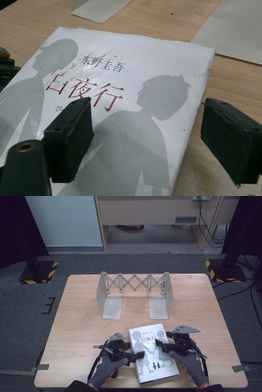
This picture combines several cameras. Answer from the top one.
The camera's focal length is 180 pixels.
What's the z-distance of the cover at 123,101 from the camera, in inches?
4.4in.
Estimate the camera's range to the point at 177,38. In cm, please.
21.2cm.
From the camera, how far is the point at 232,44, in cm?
18.2cm.
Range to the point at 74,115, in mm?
72mm.
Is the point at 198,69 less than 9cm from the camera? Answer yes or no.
No.
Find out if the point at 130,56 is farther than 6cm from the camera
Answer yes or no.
Yes.
